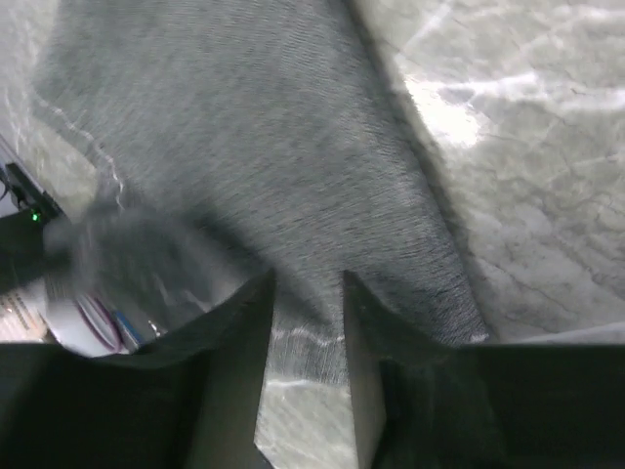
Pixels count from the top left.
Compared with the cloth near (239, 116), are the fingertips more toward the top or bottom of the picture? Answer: bottom
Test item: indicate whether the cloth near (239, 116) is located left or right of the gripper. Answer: left
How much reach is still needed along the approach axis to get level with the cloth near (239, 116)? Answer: 0.072 meters
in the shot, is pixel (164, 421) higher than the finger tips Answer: no
